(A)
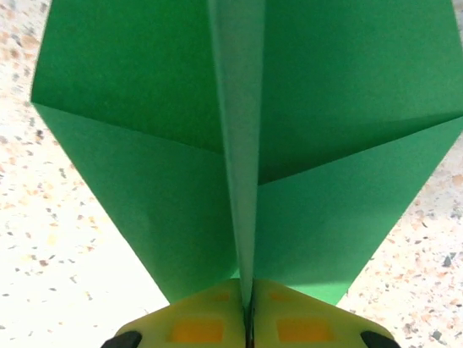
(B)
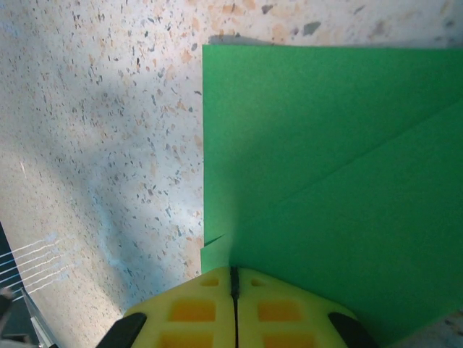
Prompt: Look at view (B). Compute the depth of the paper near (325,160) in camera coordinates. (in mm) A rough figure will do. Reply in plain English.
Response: The camera is separated from the paper near (325,160) by 60 mm.

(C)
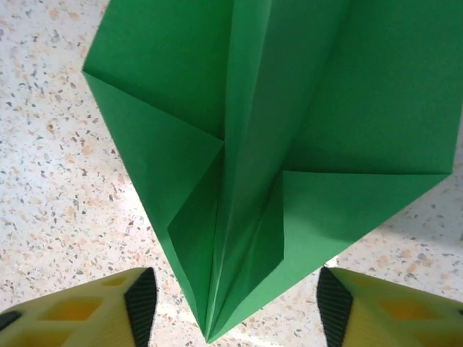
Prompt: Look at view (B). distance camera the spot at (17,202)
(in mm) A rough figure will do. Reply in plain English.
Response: In camera coordinates, the spot at (17,202) has a depth of 349 mm.

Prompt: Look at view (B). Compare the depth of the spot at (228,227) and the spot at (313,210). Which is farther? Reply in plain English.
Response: Between the spot at (228,227) and the spot at (313,210), the more distant from the lens is the spot at (228,227).

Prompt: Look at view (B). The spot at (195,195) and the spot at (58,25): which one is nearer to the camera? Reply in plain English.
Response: Out of the spot at (195,195) and the spot at (58,25), closest to the camera is the spot at (195,195).

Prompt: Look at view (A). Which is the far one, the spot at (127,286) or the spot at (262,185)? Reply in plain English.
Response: Of the spot at (127,286) and the spot at (262,185), the camera is farther from the spot at (127,286).

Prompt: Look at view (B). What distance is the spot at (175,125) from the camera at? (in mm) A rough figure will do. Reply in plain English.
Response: The spot at (175,125) lies at roughly 94 mm from the camera.

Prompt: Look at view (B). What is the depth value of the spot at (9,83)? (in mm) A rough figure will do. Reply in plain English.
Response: The range from the camera to the spot at (9,83) is 218 mm.

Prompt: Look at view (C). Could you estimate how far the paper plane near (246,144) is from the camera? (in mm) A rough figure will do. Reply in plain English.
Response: From the lens, the paper plane near (246,144) is about 72 mm away.

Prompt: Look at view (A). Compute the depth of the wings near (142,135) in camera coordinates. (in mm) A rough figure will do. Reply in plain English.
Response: The wings near (142,135) has a depth from the camera of 84 mm.

